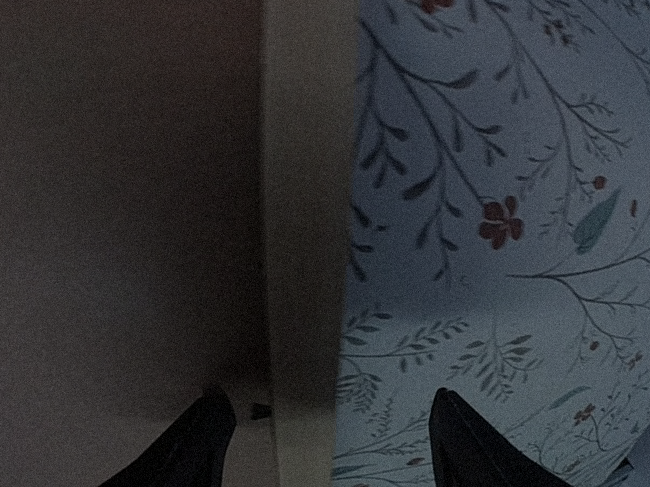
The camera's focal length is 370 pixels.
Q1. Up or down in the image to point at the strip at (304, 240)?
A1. up

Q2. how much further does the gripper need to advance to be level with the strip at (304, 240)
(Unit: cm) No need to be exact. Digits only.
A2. 1

